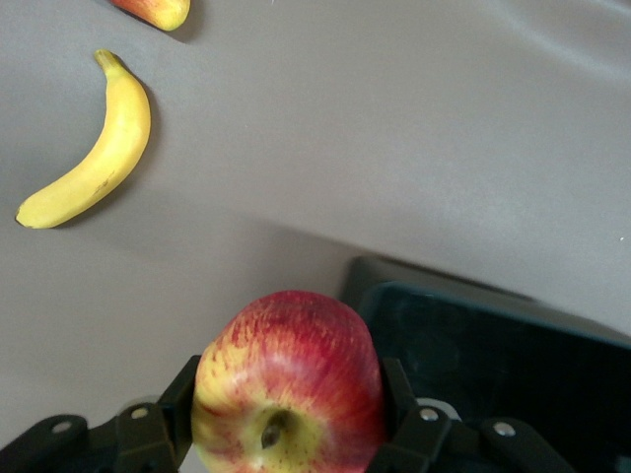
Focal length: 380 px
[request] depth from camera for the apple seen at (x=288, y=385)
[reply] 11.9 centimeters.
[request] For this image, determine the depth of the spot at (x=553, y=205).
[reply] The spot at (x=553, y=205) sits about 44.5 centimeters away.
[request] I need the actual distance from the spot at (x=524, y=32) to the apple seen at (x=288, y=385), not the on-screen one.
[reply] About 44.7 centimeters, straight-line.
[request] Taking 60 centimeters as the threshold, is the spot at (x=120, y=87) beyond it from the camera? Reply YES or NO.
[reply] NO.
